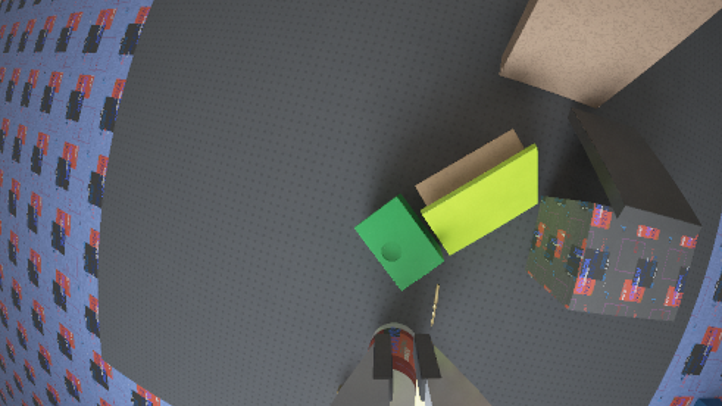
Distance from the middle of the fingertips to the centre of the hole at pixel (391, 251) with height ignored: 2 centimeters
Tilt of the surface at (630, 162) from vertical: 36°
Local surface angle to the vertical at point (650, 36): 11°
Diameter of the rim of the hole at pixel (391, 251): 2 centimeters
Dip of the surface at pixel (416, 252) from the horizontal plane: 0°
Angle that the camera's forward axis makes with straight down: 10°
